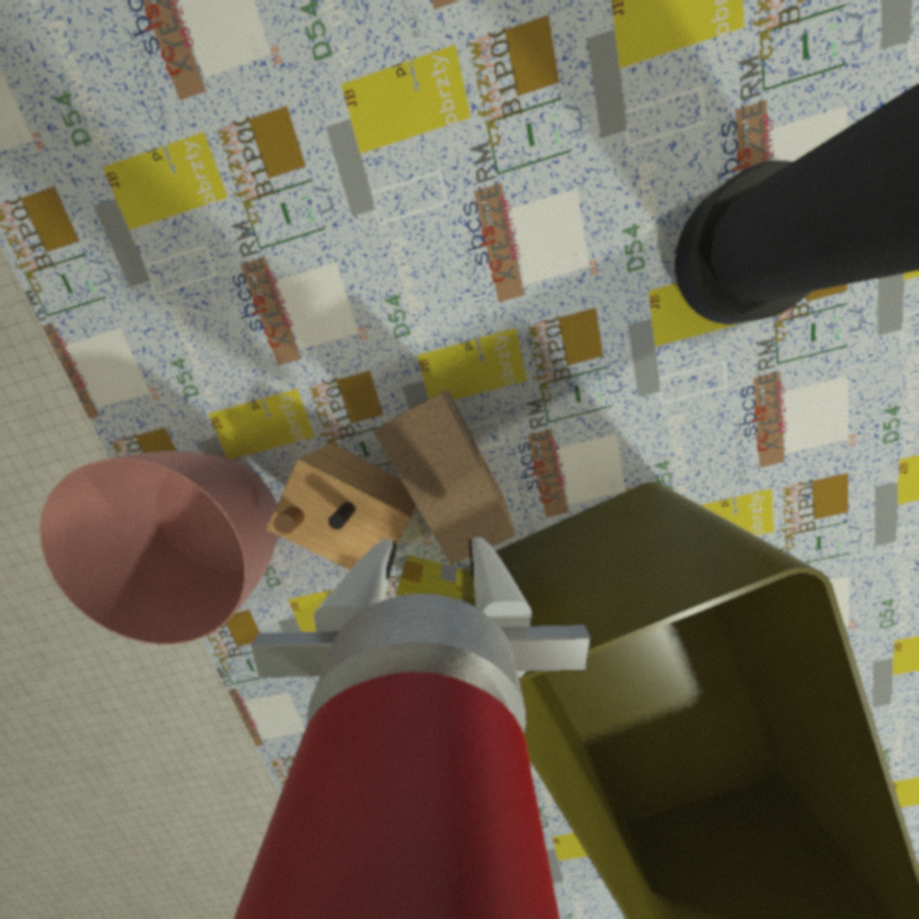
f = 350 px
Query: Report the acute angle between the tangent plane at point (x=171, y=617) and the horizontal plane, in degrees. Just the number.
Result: 83
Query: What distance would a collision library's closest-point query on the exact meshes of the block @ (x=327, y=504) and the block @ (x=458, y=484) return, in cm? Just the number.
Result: 1.2
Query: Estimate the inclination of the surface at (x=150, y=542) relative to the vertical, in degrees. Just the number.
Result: 20
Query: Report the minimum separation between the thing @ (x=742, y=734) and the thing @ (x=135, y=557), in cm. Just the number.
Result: 15.7
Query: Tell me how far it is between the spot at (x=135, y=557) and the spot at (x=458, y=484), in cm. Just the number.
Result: 26.4
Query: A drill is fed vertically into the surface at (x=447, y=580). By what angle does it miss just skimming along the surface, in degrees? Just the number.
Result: 0
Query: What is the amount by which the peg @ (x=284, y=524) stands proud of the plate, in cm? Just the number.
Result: 1.3
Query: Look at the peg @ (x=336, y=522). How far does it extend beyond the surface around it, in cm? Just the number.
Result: 2.1
